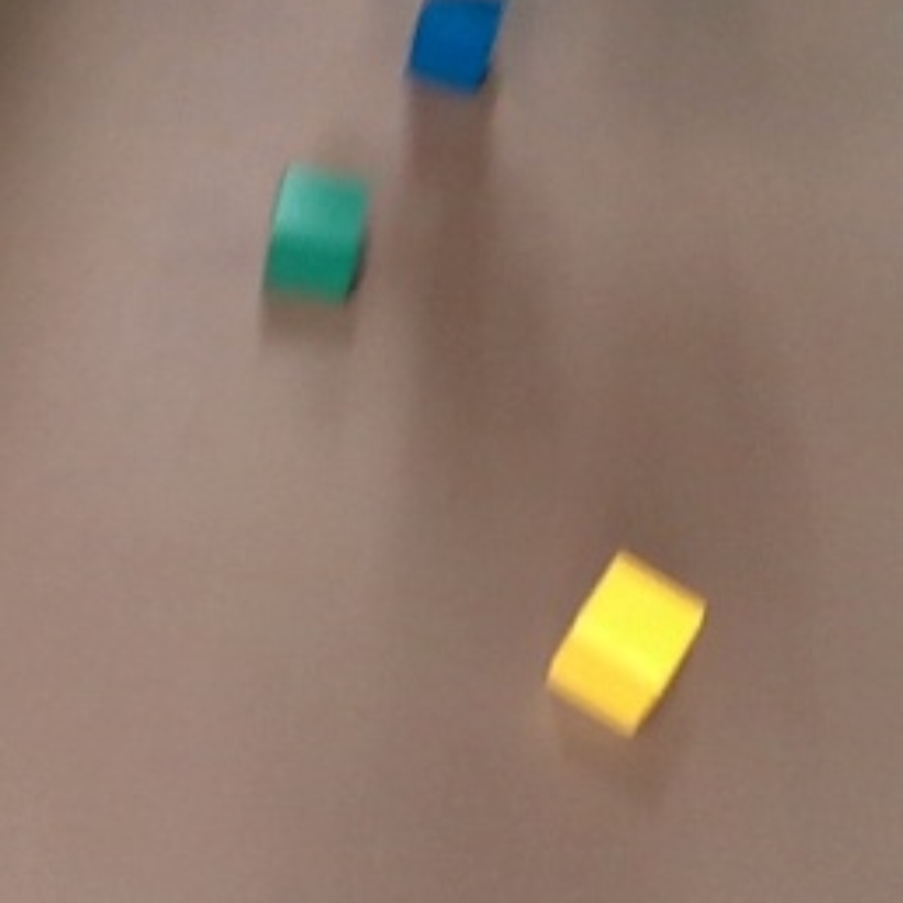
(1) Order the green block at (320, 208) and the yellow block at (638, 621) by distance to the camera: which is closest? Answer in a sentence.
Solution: It looks like the yellow block is nearer.
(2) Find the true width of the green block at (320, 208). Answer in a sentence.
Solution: It measures about 48 mm.
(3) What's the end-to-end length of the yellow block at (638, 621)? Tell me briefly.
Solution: About 75 mm.
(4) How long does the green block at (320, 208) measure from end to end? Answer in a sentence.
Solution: It's about 68 mm long.
